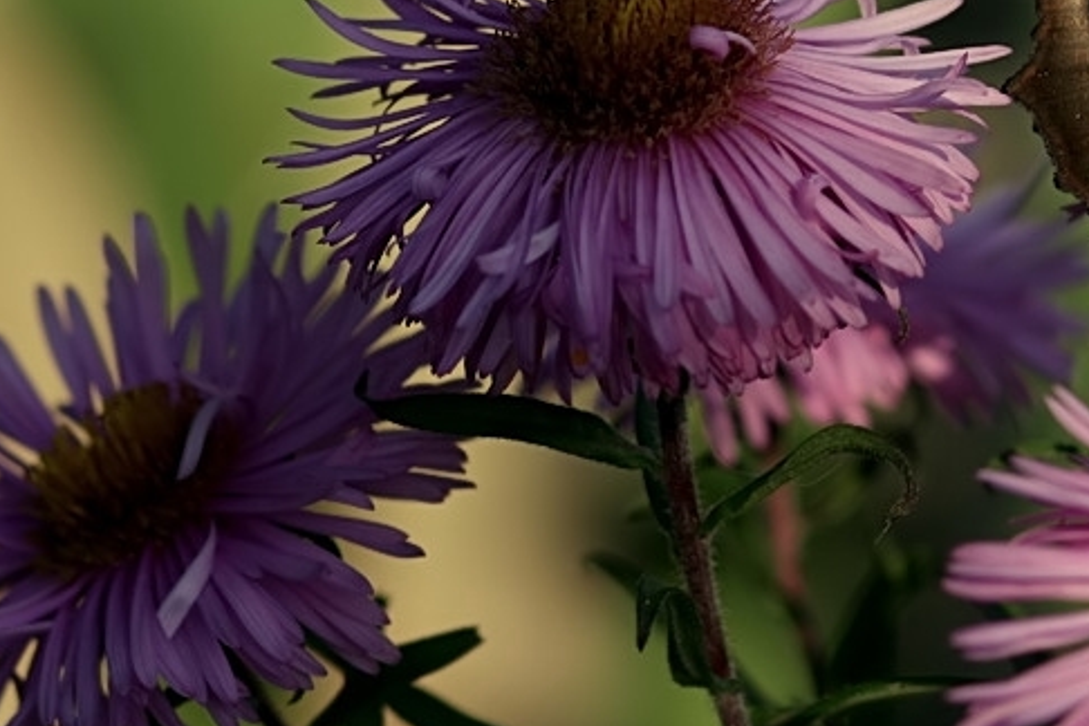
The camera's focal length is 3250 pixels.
Query: Compute the depth of the flower center disc at column 637, row 48 in camera coordinates.
Result: The depth is 18.6 centimeters.
